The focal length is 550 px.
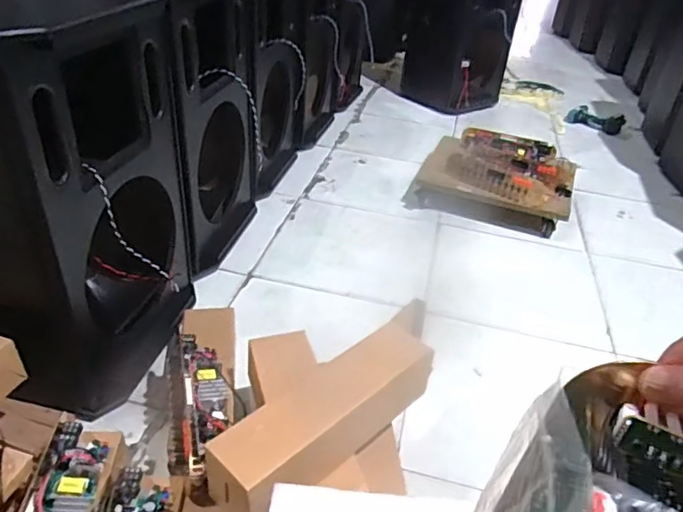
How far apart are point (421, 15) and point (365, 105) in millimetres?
393

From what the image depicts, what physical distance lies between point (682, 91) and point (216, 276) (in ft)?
5.435

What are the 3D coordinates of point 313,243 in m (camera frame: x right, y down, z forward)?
(-0.070, -0.030, 1.338)

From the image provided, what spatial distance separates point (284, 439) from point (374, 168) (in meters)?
1.232

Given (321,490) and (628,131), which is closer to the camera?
(321,490)

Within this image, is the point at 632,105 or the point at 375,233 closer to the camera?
the point at 375,233

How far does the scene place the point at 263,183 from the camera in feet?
4.872

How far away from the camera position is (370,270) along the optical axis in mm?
1267

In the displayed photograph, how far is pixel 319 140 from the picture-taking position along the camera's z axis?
1.849m

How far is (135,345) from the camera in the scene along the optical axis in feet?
3.100

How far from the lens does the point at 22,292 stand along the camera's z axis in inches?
29.47

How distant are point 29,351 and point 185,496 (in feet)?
0.999

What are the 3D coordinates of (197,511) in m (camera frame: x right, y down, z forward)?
(-0.184, 0.327, 0.701)

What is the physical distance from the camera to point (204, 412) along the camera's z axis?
790 millimetres

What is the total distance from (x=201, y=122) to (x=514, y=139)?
1.004 metres

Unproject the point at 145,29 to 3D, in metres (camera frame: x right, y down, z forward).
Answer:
(-0.287, -0.331, 0.801)

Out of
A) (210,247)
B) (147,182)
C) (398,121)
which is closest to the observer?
(147,182)

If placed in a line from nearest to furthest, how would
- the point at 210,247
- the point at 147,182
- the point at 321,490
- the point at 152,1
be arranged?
the point at 321,490
the point at 152,1
the point at 147,182
the point at 210,247

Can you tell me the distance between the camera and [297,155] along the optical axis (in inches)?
67.39

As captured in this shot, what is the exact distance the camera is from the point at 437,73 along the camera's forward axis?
2.136 m

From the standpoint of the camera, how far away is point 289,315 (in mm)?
1086

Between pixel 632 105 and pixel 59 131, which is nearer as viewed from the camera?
pixel 59 131

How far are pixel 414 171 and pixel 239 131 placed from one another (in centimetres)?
62.9
